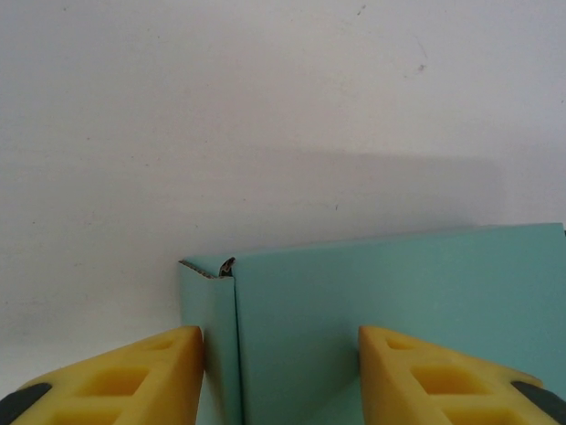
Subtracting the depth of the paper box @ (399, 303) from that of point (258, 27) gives 0.03 m.
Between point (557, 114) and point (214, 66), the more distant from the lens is point (557, 114).
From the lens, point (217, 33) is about 0.12 m away.
